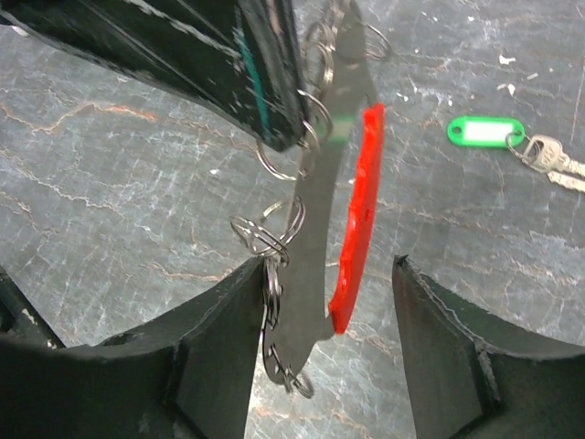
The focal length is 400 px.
Question: From where this photo was taken, how far away is the green key at pixel column 475, row 132?
(a) 1178 mm
(b) 264 mm
(c) 557 mm
Answer: (b) 264 mm

Question: Whats the length of the green key at pixel column 475, row 132
(a) 152 mm
(b) 104 mm
(c) 49 mm
(d) 71 mm
Answer: (c) 49 mm

